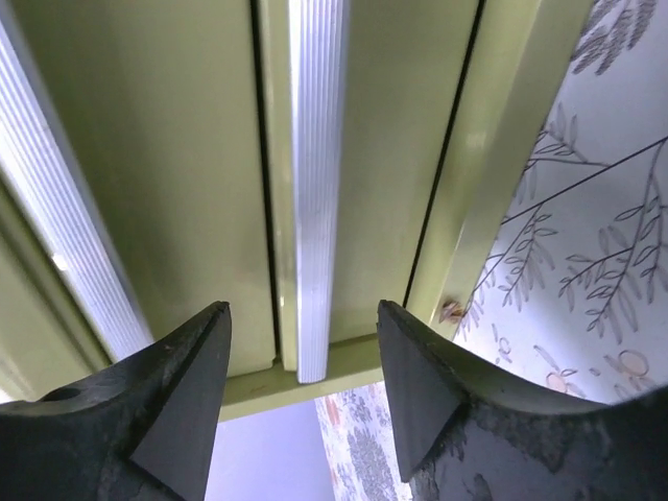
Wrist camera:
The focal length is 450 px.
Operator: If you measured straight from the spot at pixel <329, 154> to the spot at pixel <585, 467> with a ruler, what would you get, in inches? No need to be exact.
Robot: 4 inches
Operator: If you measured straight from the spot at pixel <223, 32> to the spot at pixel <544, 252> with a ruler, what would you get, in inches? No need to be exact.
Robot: 4 inches
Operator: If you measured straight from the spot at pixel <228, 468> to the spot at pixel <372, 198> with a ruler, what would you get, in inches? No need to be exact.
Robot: 28 inches
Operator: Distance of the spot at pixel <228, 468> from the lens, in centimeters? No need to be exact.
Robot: 73 centimeters
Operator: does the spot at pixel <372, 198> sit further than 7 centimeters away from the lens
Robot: yes
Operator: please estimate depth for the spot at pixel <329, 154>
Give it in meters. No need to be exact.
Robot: 0.12 meters
